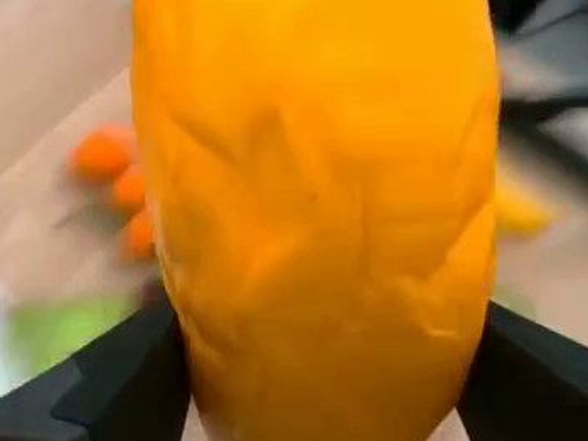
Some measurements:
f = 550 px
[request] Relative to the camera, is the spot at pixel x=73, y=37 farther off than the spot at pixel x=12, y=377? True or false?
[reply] True.
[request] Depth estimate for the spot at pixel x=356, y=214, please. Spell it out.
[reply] Seven centimetres.
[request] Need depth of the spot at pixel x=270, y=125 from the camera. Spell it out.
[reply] Seven centimetres.
